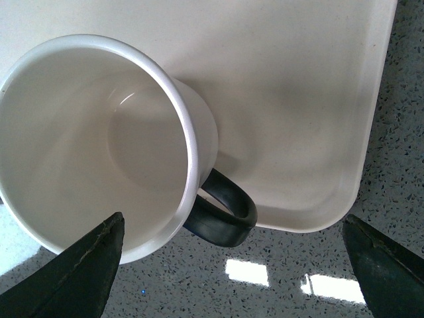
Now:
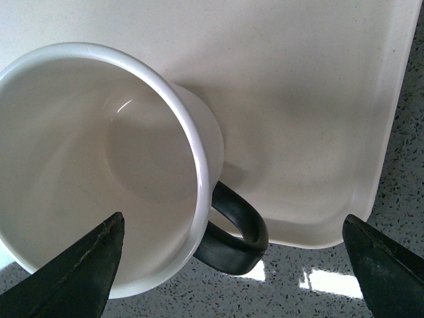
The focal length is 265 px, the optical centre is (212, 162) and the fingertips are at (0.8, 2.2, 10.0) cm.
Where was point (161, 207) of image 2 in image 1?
[160, 194]
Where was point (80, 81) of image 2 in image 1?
[86, 70]
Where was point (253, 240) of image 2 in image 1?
[243, 216]
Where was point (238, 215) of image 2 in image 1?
[230, 199]
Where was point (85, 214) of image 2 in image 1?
[88, 196]
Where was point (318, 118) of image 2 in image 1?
[306, 110]
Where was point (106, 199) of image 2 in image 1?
[109, 186]
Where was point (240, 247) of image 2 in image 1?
[230, 221]
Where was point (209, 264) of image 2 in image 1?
[202, 236]
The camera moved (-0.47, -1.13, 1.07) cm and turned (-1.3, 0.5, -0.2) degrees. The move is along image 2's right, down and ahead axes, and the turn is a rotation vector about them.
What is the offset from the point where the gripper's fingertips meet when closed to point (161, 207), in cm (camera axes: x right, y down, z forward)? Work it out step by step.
Match in image 1: (160, 194)
Lens distortion: small
Without the rotation = (160, 194) rotated by (1.3, -0.5, 0.2) degrees = (158, 188)
Shift in y = 188 - 207 = -19 px
Pixels from centre = 188 - 162 = 26 px
Depth = (focal length × move down - pixels from centre × move ahead) / shift = (265 × (-1.13) - 26 × 1.07) / (-19) = (-299.45 - 27.82) / (-19) = -327.27 / (-19) = 17.2 cm
Right of the camera = (x - centre x) × depth / focal length = (161 - 212) × 17.2 / 265 = -3.3 cm
Down from the camera = (y - centre y) × depth / focal length = (207 - 162) × 17.2 / 265 = 2.9 cm
From the fingertips = (right, down, depth) - fingertips = (-3.3, 2.9, 17.2) - (0.8, 2.2, 10.0) = (-4.1, 0.7, 7.2) cm
Between the fingers? no
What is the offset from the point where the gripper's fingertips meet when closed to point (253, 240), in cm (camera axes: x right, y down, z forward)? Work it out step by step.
Match in image 1: (243, 216)
Lens distortion: small
Without the rotation = (243, 216) rotated by (1.3, -0.5, 0.2) degrees = (240, 210)
Shift in y = 210 - 240 = -30 px
Pixels from centre = 210 - 162 = 48 px
Depth = (focal length × move down - pixels from centre × move ahead) / shift = (265 × (-1.13) - 48 × 1.07) / (-30) = (-299.45 - 51.36) / (-30) = -350.81 / (-30) = 11.7 cm
Right of the camera = (x - centre x) × depth / focal length = (253 - 212) × 11.7 / 265 = 1.8 cm
Down from the camera = (y - centre y) × depth / focal length = (240 - 162) × 11.7 / 265 = 3.4 cm
From the fingertips = (right, down, depth) - fingertips = (1.8, 3.4, 11.7) - (0.8, 2.2, 10.0) = (1.0, 1.2, 1.7) cm
Between the fingers? no
